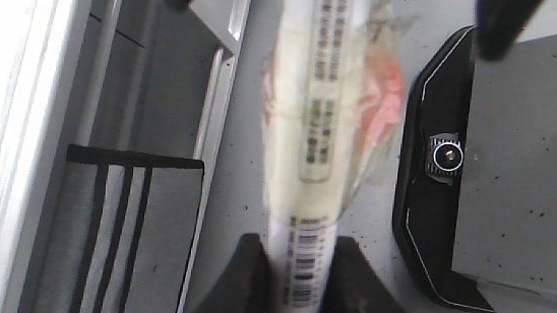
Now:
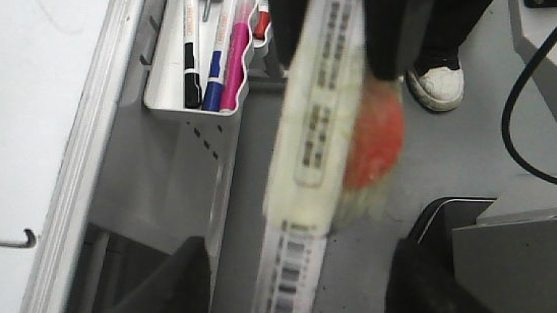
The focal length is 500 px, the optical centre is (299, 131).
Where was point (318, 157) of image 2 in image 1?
moved
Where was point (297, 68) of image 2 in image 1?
moved
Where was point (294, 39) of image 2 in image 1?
moved
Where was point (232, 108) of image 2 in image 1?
out of view
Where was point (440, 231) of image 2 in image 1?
[462, 58]
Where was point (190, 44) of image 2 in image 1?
out of view
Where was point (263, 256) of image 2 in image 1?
moved
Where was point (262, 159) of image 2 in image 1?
out of view
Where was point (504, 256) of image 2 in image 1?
[526, 71]
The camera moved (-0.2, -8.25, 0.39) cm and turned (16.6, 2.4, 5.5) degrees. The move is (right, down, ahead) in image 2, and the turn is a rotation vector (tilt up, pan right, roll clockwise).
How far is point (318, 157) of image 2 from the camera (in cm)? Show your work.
Match in image 1: it moved, so can't triangulate
Depth ≈ 10.5 cm
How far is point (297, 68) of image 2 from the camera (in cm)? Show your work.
Match in image 1: it moved, so can't triangulate
Depth ≈ 10.4 cm
